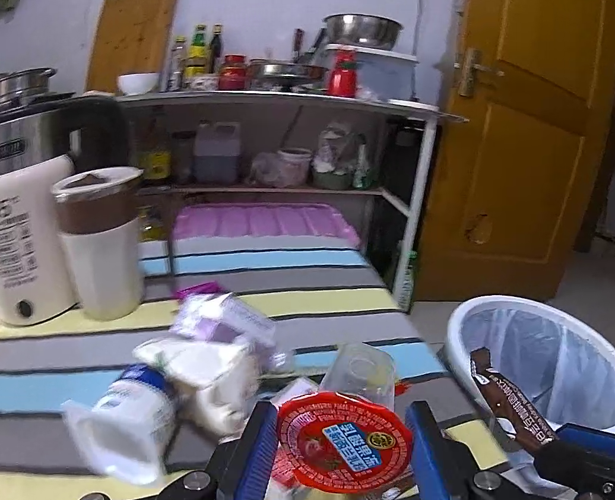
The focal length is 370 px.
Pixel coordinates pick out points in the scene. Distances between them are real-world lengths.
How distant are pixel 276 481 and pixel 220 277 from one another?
11.31 inches

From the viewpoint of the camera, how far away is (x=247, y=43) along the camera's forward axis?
46.86 inches

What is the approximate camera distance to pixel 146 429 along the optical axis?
0.166 metres

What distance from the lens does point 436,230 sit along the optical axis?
1.263 meters

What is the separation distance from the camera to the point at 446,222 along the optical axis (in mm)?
1254

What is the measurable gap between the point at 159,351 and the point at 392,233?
1.188 m

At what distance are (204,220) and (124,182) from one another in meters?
0.827

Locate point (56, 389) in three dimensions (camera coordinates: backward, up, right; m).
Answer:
(-0.234, -0.102, -0.213)

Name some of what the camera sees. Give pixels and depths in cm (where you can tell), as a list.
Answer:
- metal shelf (289,102): 95.0 cm
- kettle (22,233)
- red-lidded jelly cup (345,449): 10.1 cm
- striped table (51,494)
- white trash bin (544,363): 40.3 cm
- pink-lidded box (259,224): 109.7 cm

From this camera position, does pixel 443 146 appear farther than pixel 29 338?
Yes

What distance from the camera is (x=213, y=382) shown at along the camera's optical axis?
0.548 ft

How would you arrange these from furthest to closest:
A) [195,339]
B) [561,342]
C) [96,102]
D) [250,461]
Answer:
[561,342], [96,102], [195,339], [250,461]

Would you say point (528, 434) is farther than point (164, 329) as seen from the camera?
No

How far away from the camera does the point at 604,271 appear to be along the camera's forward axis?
208.0cm

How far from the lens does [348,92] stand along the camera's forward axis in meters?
0.955

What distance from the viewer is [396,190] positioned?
4.211ft

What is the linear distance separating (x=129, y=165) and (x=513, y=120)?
1248 mm

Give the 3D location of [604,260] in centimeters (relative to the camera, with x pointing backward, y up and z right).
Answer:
(-232.5, 3.5, 247.0)
